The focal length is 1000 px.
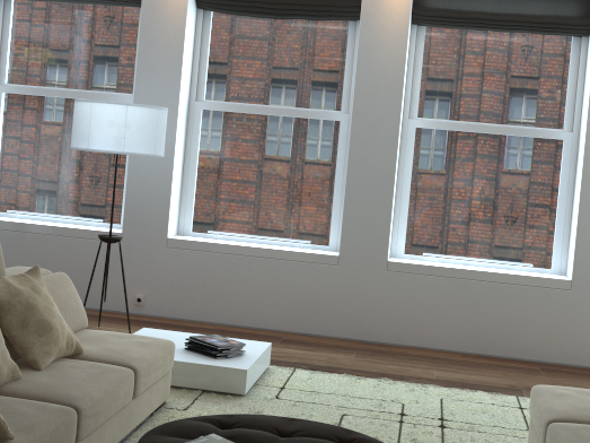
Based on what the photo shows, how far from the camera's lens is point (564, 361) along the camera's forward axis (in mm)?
7979

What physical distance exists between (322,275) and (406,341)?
2.84ft

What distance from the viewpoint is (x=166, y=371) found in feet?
17.9

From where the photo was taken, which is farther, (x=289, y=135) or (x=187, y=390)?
(x=289, y=135)

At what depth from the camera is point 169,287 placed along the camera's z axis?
8.39 meters

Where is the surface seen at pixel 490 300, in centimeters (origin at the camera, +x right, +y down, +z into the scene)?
(155, 62, 803)

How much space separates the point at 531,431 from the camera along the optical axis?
5.22 m

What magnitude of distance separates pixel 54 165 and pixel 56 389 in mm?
4830

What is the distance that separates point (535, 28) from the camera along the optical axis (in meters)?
8.09

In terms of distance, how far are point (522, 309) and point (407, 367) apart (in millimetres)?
1247

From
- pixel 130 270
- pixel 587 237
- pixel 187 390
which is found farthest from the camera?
pixel 130 270

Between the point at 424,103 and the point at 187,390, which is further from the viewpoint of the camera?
the point at 424,103

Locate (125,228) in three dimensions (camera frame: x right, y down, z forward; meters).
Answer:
(-1.43, 0.06, 8.41)

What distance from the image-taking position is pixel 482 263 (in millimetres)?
8350

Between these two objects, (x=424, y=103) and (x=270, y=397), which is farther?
(x=424, y=103)

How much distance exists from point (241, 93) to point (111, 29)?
130 cm

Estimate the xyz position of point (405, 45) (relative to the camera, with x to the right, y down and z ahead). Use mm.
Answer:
(889, -1412, 8008)

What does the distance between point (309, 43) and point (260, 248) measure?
5.90ft

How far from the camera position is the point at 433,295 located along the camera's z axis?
809 cm

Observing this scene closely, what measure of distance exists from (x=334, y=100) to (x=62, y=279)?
3.60m

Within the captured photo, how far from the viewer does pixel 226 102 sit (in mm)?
8606

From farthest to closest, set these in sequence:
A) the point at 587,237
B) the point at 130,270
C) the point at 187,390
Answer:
the point at 130,270 > the point at 587,237 > the point at 187,390

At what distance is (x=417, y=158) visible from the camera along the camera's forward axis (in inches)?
330
